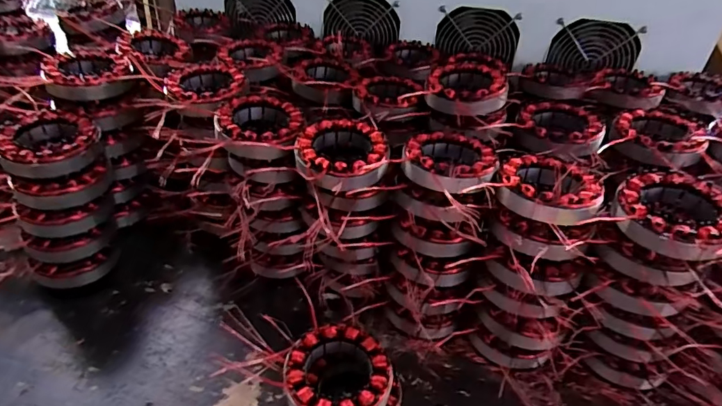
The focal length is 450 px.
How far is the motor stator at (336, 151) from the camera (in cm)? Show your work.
Opposite edges: (294, 154), (389, 154)
Physical size ≈ 9.0 cm
Size in pixels = 389 − 294 = 95 px
Depth = focal length × physical size / size in pixels = 450 × 9.0 / 95 = 42.6 cm
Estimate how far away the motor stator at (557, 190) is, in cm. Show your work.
Opposite edges: (498, 174), (602, 205)
Physical size ≈ 9.5 cm
Size in pixels = √((602 − 498)² + (205 − 174)²) = 109 px
Depth = focal length × physical size / size in pixels = 450 × 9.5 / 109 = 39.2 cm
